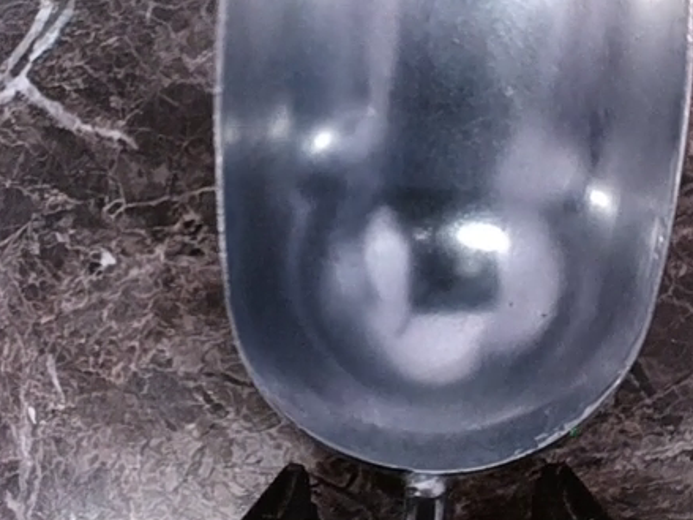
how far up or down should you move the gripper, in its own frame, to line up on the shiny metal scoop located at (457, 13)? 8.0 centimeters up
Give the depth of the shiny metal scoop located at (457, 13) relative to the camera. 9.5 centimeters
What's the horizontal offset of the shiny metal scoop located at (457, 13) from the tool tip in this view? 0.6 centimeters to the right
